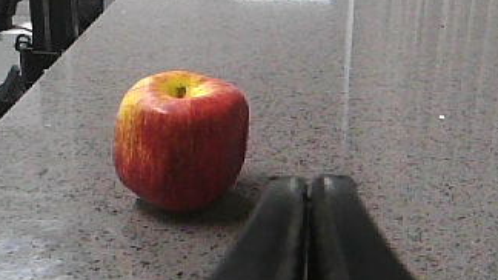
### How wide must the gripper open to fit around the apple at pixel [180, 128] in cm?
6.8

